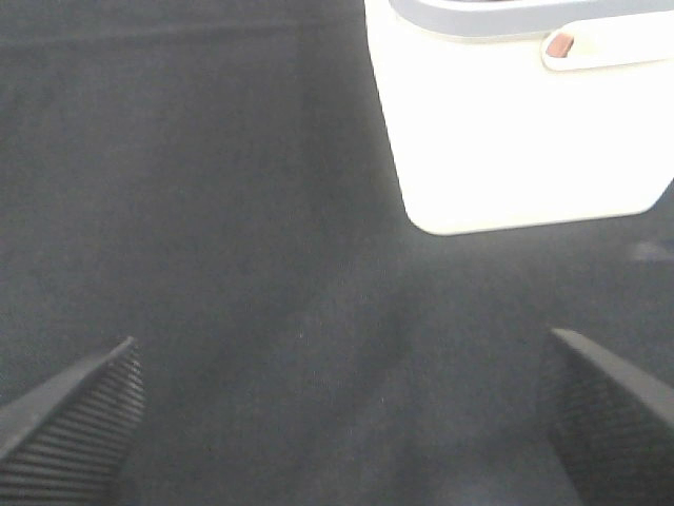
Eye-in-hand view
Find a white basket and give the pixel. (516, 117)
